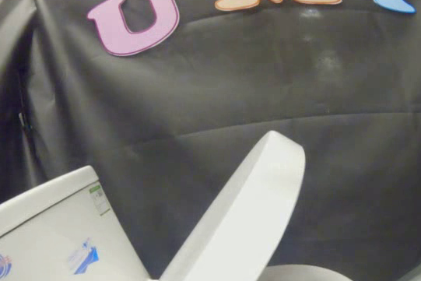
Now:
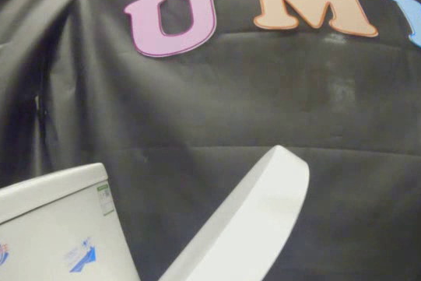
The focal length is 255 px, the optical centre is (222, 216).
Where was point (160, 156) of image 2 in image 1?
[150, 149]
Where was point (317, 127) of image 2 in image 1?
[299, 97]
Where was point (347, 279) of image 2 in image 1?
[358, 247]
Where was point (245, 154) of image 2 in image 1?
[232, 134]
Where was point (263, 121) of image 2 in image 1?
[244, 100]
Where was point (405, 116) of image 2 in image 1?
[387, 75]
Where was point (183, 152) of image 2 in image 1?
[171, 142]
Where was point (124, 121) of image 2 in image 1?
[108, 122]
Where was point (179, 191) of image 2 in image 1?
[175, 181]
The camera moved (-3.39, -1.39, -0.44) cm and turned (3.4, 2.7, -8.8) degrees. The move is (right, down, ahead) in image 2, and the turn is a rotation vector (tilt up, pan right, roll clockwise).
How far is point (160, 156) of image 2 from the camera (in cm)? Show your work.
Match in image 1: (150, 149)
Lens distortion: too large to triangulate
Depth ≈ 79.6 cm
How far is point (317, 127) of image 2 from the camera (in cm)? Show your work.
Match in image 1: (299, 97)
Lens distortion: too large to triangulate
Depth ≈ 63.4 cm
